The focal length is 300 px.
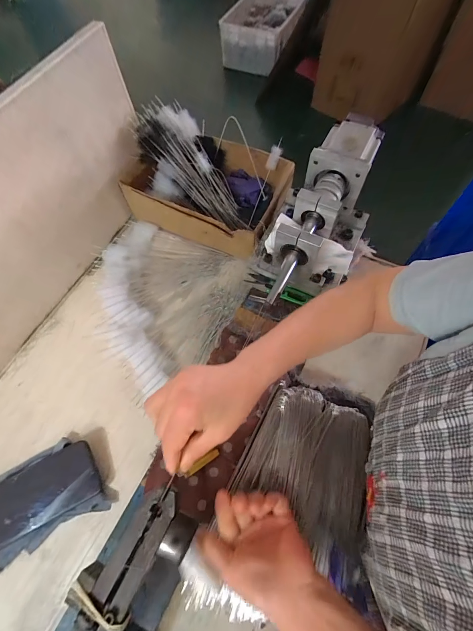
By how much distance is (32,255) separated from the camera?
0.486 m

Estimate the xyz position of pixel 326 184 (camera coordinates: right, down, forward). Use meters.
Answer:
(0.132, -0.193, 0.445)

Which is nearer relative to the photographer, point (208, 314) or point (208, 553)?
point (208, 553)

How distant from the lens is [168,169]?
56.7 cm

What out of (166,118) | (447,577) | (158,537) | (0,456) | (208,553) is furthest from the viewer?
(166,118)

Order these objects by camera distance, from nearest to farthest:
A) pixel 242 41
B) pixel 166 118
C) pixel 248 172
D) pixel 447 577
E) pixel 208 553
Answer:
pixel 447 577, pixel 208 553, pixel 166 118, pixel 248 172, pixel 242 41

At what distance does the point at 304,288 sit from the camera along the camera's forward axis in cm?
46.9

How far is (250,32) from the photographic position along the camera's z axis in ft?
7.002

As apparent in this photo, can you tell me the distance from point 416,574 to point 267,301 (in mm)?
278

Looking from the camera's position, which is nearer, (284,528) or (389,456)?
(389,456)

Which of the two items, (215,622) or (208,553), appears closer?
(208,553)

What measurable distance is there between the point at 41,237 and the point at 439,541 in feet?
2.006

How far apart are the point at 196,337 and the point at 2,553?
38.7 cm

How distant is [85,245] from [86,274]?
57 mm

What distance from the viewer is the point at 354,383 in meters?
0.481

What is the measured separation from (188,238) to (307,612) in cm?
56.0

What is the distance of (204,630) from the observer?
0.374 meters

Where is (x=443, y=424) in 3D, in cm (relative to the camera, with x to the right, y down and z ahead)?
(16.5, 8.7, 24.1)

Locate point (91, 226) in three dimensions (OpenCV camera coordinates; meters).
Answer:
(-0.269, -0.165, 0.561)

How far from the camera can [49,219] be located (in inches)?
19.46

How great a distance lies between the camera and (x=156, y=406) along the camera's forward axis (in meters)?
0.302

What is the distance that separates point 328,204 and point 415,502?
0.344 meters

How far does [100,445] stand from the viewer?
0.459 meters
